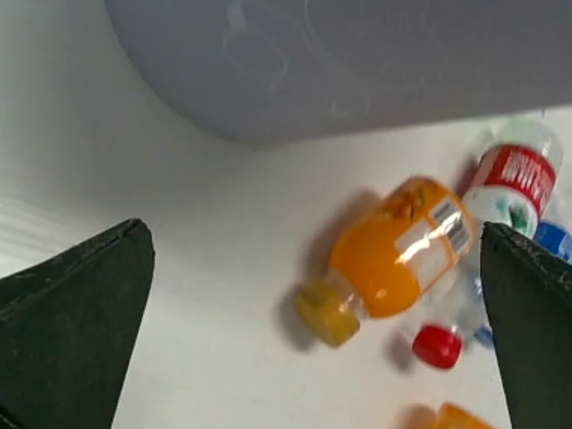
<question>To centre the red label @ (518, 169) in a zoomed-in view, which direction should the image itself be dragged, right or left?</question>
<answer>left</answer>
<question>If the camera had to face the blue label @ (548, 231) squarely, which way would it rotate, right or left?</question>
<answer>right</answer>
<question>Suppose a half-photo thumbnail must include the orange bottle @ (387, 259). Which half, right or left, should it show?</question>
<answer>right</answer>
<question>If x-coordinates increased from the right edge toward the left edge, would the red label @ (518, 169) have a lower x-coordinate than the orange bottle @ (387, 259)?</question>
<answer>yes</answer>
